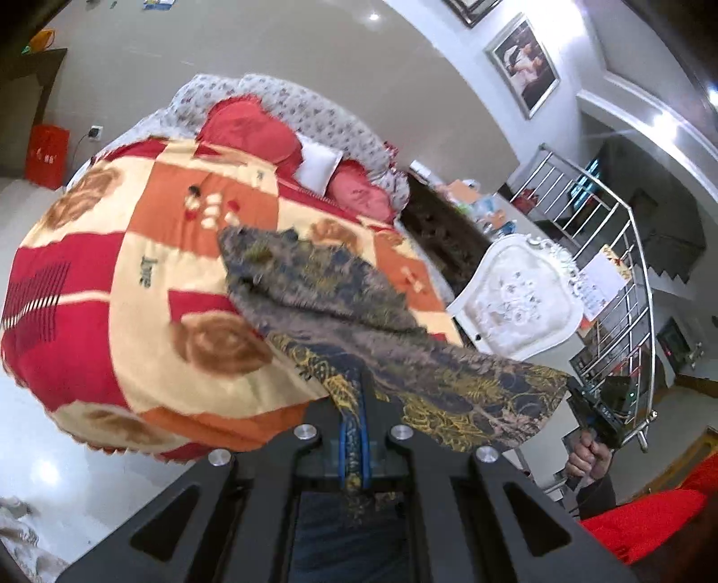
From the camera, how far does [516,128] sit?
1656mm

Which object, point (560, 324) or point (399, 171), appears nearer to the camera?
point (560, 324)

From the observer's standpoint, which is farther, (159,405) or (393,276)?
(393,276)

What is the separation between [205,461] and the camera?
0.062 m

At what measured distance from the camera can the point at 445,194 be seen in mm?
1567

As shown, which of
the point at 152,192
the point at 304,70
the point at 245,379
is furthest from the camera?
the point at 304,70

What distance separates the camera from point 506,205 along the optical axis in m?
1.962

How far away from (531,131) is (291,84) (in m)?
2.157

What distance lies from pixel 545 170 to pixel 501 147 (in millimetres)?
722

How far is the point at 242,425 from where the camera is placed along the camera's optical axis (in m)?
0.256

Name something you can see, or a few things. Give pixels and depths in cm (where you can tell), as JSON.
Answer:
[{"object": "bed", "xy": [135, 269], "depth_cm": 27.1}, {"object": "cloth", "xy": [332, 287]}]

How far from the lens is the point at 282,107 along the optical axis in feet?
3.057

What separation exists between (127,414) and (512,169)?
113.00 inches

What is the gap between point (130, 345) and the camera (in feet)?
0.698

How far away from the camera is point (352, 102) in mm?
1229

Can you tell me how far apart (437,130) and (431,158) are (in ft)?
0.726

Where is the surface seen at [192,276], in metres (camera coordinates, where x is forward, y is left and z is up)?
(0.344, 0.219, 0.041)

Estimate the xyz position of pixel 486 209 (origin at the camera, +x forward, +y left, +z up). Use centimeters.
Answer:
(177.9, -103.4, 71.8)
